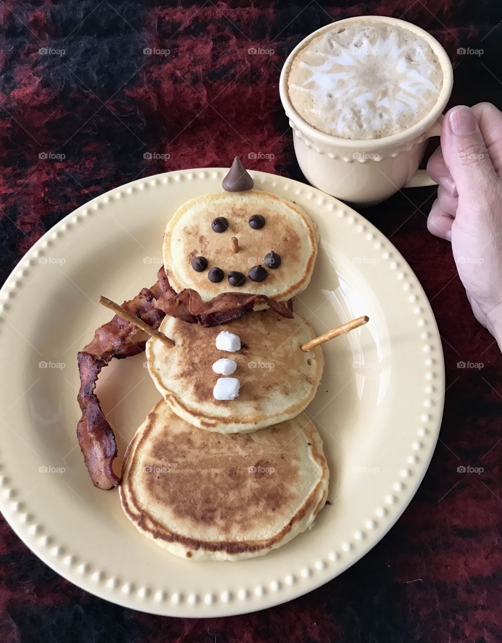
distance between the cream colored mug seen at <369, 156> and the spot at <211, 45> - 19 cm.
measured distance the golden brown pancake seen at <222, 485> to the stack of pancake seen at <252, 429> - 4 cm.
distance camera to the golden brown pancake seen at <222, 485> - 42 cm.
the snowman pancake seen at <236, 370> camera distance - 44 cm.
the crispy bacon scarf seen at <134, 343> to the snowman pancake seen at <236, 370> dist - 7 cm.
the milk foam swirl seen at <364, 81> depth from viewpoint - 45 cm.
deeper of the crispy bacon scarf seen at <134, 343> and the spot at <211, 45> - The spot at <211, 45>.
